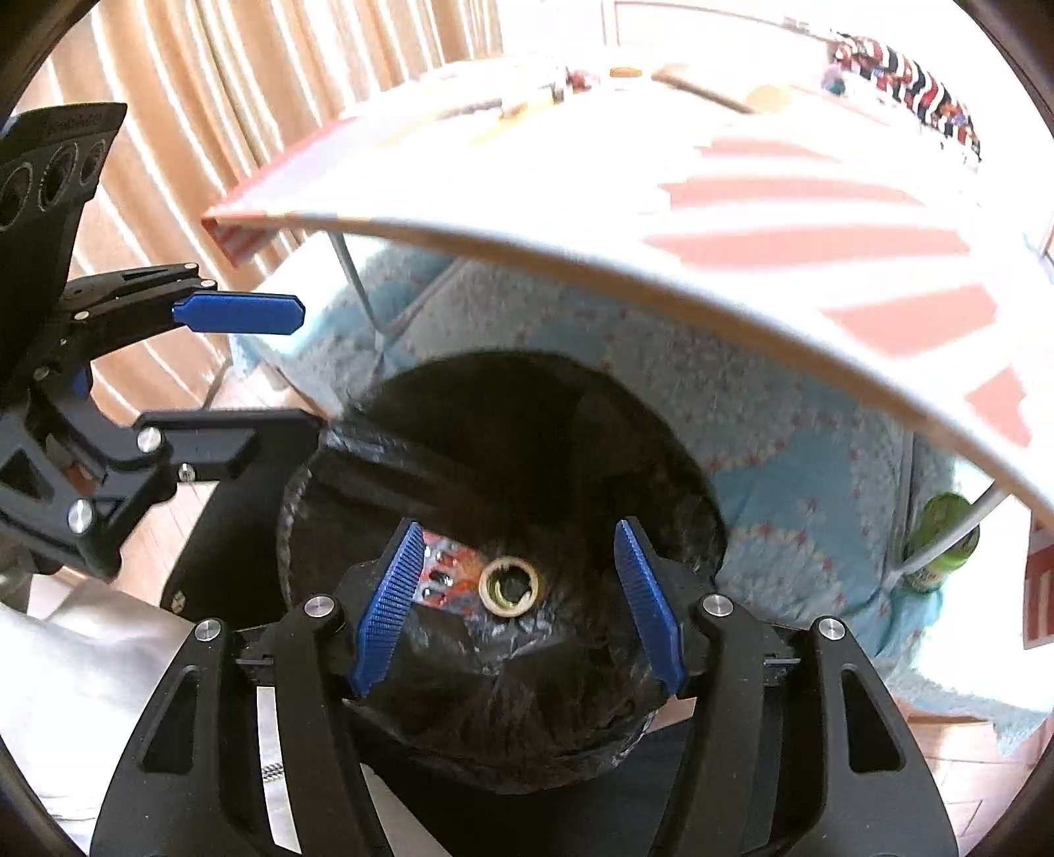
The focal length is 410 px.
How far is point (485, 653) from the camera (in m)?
0.30
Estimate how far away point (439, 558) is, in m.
0.31
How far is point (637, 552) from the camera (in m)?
0.10
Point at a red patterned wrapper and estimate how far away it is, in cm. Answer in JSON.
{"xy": [439, 572], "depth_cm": 31.0}
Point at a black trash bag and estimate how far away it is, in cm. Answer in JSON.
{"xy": [527, 422], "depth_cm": 25.0}
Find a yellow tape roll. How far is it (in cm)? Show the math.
Location: (508, 586)
Edges: (481, 576), (538, 600)
Size in pixels = sqrt((538 - 481)^2 + (600 - 576)^2) = 62 px
Real size ≈ 4.9 cm
Depth = focal length * real size / size in pixels = 410 * 4.9 / 62 = 32.4 cm
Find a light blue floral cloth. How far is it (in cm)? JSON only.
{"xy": [790, 449], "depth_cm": 33.0}
